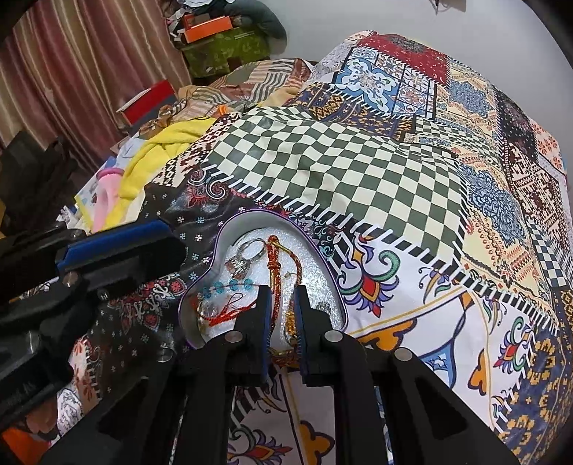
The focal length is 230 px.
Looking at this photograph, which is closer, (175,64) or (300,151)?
(300,151)

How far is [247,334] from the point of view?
0.077 m

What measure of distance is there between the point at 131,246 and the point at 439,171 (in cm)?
23.1

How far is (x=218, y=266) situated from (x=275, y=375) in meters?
0.082

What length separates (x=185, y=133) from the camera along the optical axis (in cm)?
35.0

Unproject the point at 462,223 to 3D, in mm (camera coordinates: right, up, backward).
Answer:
(137, 8, -137)

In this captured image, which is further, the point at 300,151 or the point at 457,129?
the point at 457,129

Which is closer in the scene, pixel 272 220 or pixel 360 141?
pixel 272 220

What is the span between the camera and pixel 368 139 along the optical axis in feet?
0.676

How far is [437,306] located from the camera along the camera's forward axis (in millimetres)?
114

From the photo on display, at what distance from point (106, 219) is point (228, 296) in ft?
1.298

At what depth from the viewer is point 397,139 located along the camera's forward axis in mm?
269

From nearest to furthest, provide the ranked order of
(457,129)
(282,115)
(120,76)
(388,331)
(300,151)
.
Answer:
1. (388,331)
2. (300,151)
3. (282,115)
4. (457,129)
5. (120,76)

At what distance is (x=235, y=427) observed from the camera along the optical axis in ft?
0.350

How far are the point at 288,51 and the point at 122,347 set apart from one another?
5.762ft

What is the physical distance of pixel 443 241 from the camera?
0.134 metres

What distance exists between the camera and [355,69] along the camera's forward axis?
35.2 centimetres

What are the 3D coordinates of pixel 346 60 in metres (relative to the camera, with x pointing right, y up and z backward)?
(0.136, 0.375, -0.376)

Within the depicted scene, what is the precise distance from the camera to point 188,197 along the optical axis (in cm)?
18.7

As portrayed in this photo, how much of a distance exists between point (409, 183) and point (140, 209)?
0.287 meters

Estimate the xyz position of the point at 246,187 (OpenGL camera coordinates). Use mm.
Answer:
(-36, 41, -203)

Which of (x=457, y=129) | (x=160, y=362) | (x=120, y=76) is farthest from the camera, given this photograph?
(x=120, y=76)

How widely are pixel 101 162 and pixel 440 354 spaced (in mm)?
1805
